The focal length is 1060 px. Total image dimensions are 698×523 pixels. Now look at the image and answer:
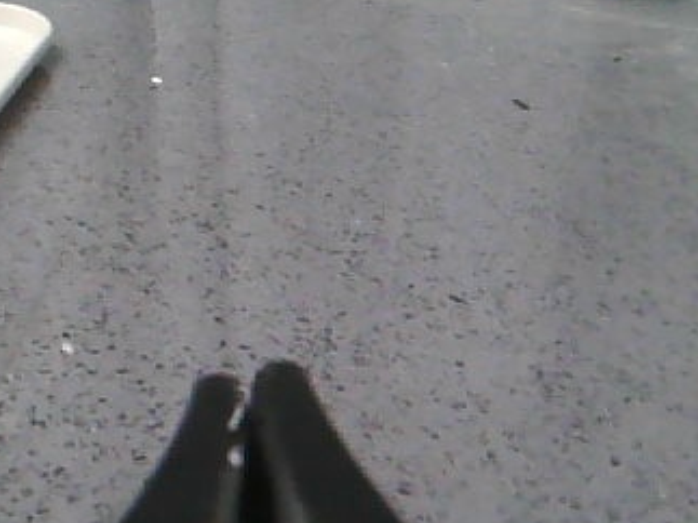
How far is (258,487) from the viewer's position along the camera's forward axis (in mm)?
90

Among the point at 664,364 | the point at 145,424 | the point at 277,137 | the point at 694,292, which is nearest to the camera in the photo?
the point at 145,424

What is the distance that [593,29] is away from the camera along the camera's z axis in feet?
1.949

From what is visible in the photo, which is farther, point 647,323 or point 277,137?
point 277,137

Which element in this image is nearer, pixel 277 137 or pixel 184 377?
pixel 184 377

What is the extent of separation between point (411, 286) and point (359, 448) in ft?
0.261

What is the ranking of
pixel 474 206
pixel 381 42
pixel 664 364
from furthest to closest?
pixel 381 42 > pixel 474 206 > pixel 664 364

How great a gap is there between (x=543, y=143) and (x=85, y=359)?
23.5 centimetres

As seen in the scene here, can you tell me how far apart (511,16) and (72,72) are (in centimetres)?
26.2

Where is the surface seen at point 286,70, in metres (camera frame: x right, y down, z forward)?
(-0.029, -0.089, 0.488)

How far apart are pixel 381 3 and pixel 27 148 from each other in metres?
0.275

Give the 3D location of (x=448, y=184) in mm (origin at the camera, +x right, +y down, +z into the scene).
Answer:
(37, -29, 400)

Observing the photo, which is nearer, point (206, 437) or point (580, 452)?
point (206, 437)

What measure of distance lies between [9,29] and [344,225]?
21.2 cm

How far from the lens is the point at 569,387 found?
29.8 centimetres

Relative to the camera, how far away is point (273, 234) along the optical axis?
0.351m

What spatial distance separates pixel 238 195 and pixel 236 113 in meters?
0.074

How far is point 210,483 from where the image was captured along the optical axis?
8.9cm

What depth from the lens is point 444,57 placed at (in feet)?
1.730

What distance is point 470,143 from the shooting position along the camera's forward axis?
1.433 feet

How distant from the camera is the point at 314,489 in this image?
88 mm

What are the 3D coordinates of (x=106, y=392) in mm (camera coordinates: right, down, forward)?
(-61, 33, 270)

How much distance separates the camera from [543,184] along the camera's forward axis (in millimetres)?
410
